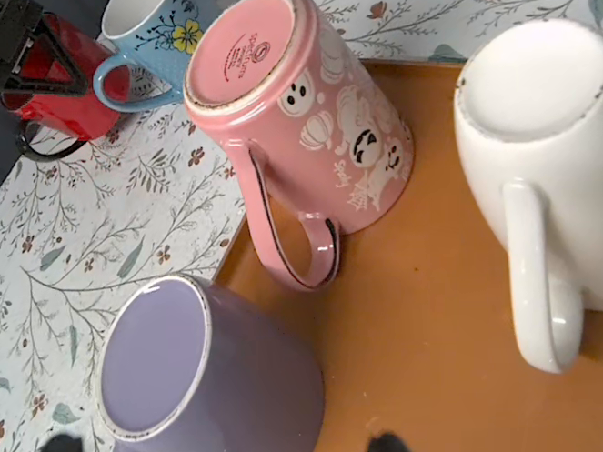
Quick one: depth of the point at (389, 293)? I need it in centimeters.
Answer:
~34.2 cm
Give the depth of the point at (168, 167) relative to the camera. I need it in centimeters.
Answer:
~50.1 cm
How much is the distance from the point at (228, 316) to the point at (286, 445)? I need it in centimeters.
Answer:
~6.7 cm
